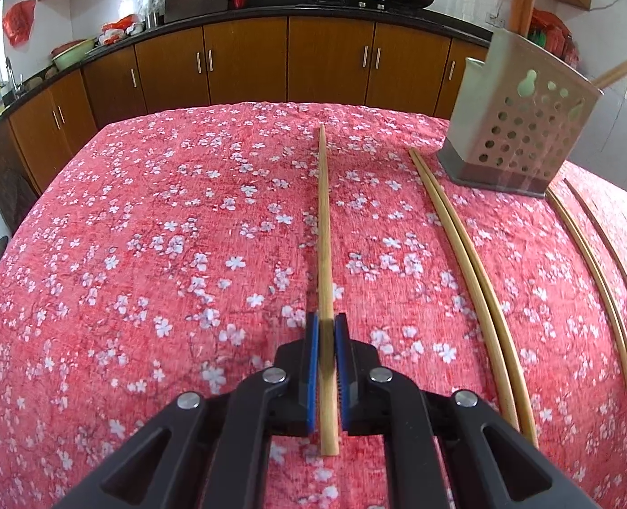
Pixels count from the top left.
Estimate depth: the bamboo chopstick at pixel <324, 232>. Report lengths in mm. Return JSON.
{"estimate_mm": 167}
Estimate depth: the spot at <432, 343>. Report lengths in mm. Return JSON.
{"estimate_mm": 126}
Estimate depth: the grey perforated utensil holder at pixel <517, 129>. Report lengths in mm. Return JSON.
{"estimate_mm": 163}
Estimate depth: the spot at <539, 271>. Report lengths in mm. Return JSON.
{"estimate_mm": 155}
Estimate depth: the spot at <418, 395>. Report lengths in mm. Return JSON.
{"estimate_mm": 65}
